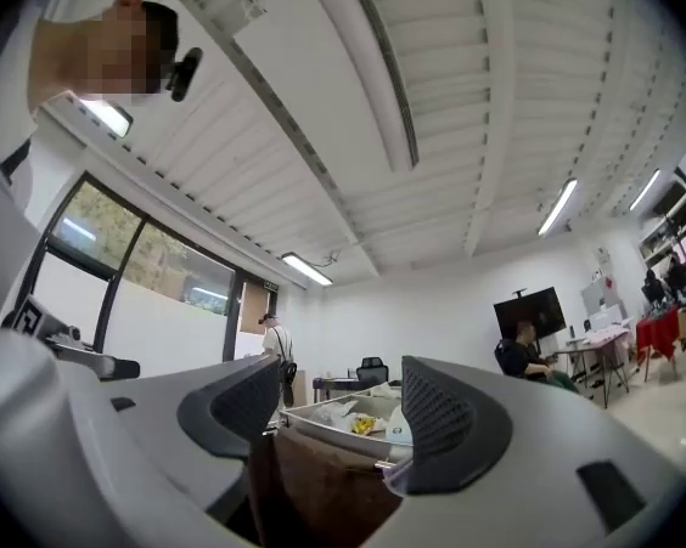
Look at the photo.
> Tell me the distance between the camera and the point at (414,253). Give it in m. Round it.
Around 3.3 m.
> Where along the depth axis is the point at (473,148), counting from the camera in m? Round it.
Around 1.4 m.
> Tell me how far it is between the point at (481,187) and the point at (331,387). Give it in m. Round it.
Around 3.8 m.
> Which one is farther, camera-wise: the point at (481,187) or the point at (331,387)?
The point at (331,387).
> The point at (342,292) is how far from the camera in m? Round it.
Around 4.0 m.
